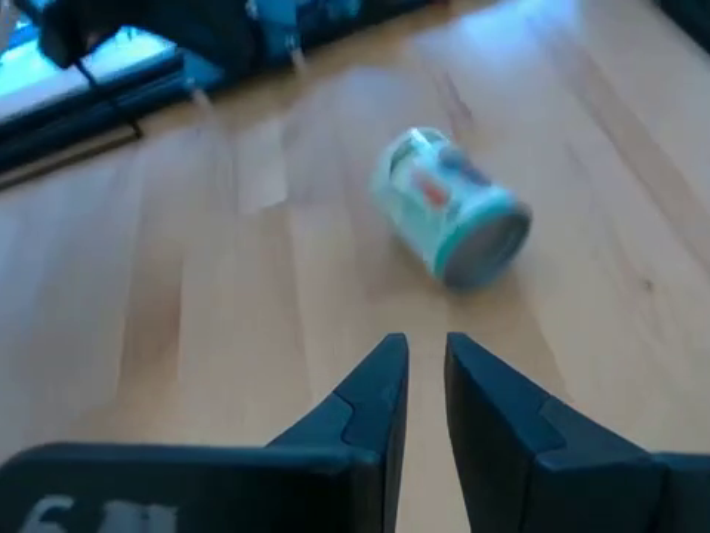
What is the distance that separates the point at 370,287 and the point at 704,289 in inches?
7.62

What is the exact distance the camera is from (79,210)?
47.8 cm

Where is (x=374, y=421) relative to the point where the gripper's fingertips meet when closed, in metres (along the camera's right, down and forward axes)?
(-0.013, 0.001, -0.044)

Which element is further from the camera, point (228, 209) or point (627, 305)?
point (228, 209)

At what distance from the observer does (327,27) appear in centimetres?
48.0

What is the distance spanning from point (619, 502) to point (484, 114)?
14.49 inches

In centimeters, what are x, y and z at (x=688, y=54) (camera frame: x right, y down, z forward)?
(24.6, -15.7, 33.9)

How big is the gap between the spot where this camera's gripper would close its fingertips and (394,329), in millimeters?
191

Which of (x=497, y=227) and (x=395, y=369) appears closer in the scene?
(x=395, y=369)

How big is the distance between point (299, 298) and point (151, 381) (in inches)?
4.68

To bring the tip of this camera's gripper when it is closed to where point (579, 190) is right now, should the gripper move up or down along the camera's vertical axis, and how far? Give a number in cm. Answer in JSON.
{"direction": "up", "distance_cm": 7.0}

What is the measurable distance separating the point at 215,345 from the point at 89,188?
26.6 centimetres

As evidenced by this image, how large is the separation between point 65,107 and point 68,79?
0.205 feet

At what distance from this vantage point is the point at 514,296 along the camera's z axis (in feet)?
0.929

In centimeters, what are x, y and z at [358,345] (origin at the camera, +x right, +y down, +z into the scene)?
(0.3, 5.0, 30.1)

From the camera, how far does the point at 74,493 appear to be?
0.122ft

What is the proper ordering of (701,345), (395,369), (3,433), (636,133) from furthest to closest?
(3,433), (636,133), (701,345), (395,369)

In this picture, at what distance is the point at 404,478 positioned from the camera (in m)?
0.250

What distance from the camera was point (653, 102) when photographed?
325 mm

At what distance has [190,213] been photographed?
422 millimetres

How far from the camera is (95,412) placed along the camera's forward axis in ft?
1.121

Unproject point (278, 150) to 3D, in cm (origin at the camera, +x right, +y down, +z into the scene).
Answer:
(-6.7, -10.3, 42.9)

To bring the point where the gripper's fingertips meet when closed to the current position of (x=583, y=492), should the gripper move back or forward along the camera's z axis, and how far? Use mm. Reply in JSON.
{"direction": "back", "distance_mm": 63}

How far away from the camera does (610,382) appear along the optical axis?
24.1cm

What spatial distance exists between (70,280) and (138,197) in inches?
3.72

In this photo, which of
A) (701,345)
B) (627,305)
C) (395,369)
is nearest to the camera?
(395,369)

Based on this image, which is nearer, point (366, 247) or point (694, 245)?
point (694, 245)
